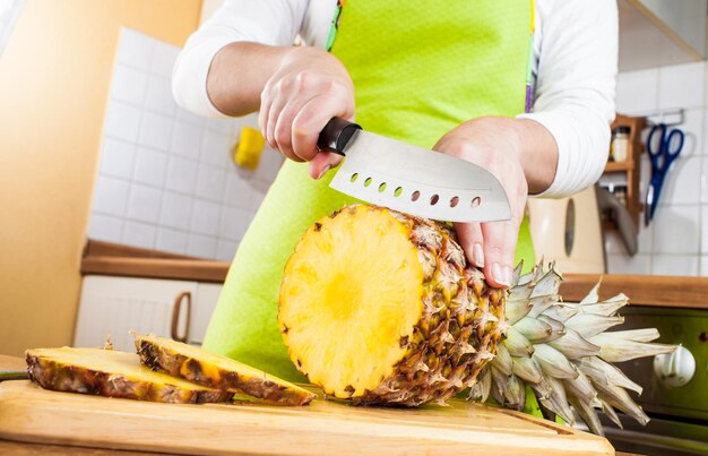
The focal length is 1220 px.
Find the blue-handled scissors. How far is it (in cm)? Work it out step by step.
Pixel: (661, 162)
Edge pixels: (646, 225), (667, 127)
Span in pixels = √((667 − 646)² + (225 − 127)²) = 100 px
Physical span ≈ 19.8 cm
Distance from the camera = focal length × physical span ÷ span in pixels = 1220 × 19.8 ÷ 100 = 241.6 cm
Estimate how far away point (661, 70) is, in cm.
247.0
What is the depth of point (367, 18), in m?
1.177
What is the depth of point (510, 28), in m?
1.174
